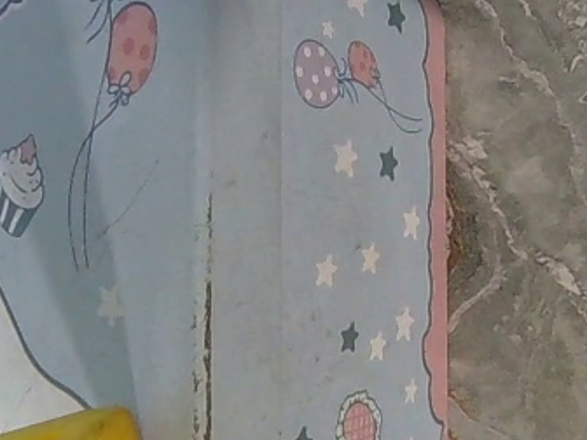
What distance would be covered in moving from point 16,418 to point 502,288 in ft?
0.304

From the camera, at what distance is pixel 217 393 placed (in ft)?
0.302

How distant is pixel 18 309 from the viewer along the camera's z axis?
11.8 centimetres

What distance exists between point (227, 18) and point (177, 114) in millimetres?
15

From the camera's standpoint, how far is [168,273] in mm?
95

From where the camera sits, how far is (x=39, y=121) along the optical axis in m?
0.114

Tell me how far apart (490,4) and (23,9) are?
0.092m

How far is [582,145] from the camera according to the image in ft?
0.428

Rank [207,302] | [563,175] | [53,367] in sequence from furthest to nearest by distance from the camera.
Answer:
[563,175] → [53,367] → [207,302]

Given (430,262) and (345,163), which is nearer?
(345,163)

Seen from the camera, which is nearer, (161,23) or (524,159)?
(161,23)

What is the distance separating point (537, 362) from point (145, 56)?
96 mm

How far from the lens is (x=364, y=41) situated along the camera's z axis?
0.119 meters

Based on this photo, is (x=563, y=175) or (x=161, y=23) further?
(x=563, y=175)

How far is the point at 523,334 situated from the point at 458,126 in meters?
0.047

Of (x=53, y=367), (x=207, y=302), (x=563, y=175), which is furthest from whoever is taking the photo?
(x=563, y=175)

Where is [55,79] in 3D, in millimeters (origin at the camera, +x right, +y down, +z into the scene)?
(-37, -22, 111)

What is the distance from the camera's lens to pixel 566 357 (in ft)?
0.436

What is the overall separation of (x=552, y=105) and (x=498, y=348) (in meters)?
0.053

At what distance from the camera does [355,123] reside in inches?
4.63

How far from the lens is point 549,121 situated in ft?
0.443

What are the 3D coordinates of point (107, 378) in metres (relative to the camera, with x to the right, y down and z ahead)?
(-0.026, 0.022, 0.104)

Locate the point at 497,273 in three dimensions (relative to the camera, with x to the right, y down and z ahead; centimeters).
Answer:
(4.3, 1.1, 14.2)
